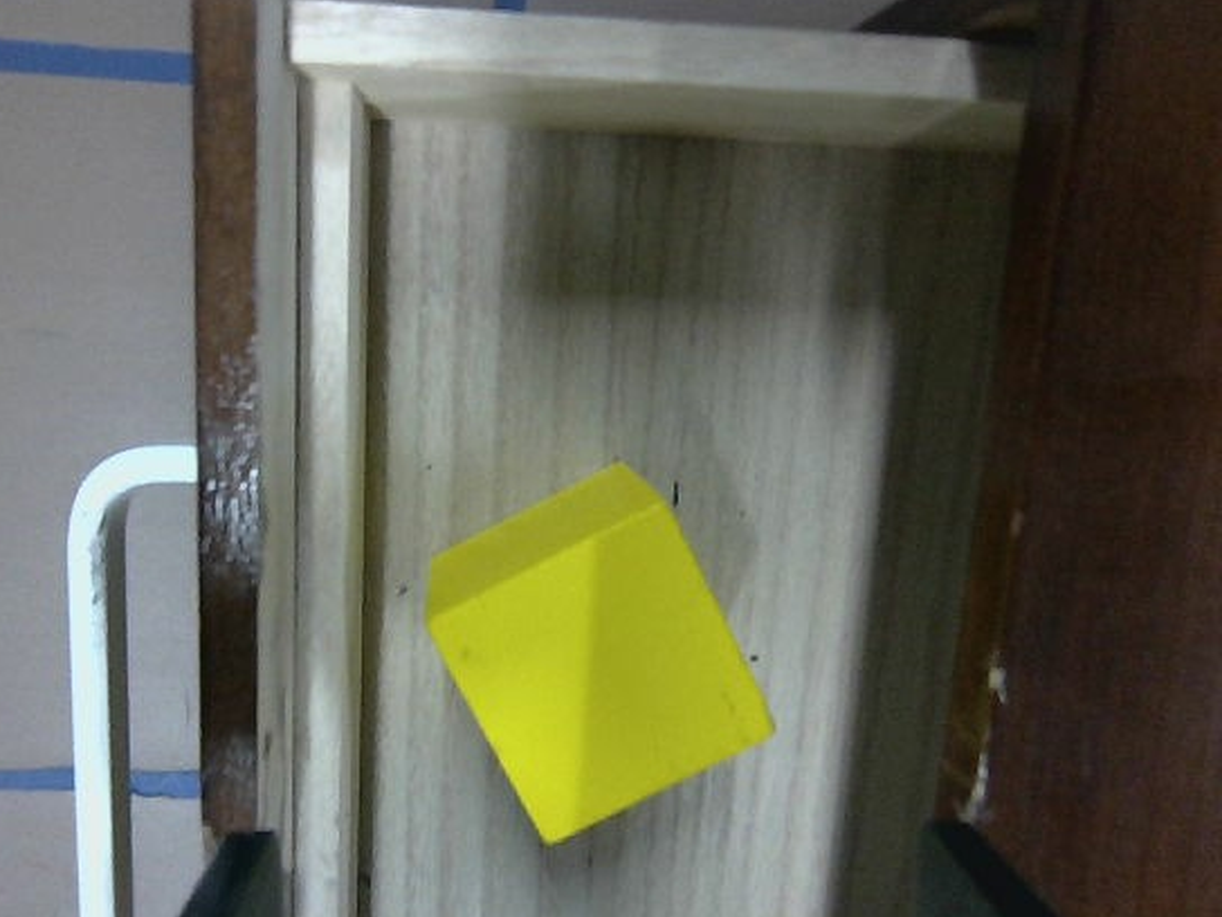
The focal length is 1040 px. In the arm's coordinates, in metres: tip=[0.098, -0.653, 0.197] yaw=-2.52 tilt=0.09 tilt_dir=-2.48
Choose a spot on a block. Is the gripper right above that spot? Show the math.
Block: pixel (585, 641)
Where the gripper would land: (554, 748)
Error right in the picture ≈ 0.007 m
Error up in the picture ≈ 0.021 m
Picture right, in the arm's axes = (cos(yaw), sin(yaw)) = (cos(-2.52), sin(-2.52)) = (-0.813, -0.582)
Picture up, in the arm's axes = (-sin(yaw), cos(yaw)) = (0.582, -0.813)
Move = error right * picture right + error up * picture up = 0.007 * (-0.813, -0.582) + 0.021 * (0.582, -0.813) = (0.007, -0.021) m
New position = tip + move = (0.098, -0.653) + (0.007, -0.021) = (0.105, -0.674) m
Distance to move = sqrt(0.007^2 + (-0.021)^2) = 0.022 m
Lined up (within 0.02 m)? 0.022 >= 0.02, so no
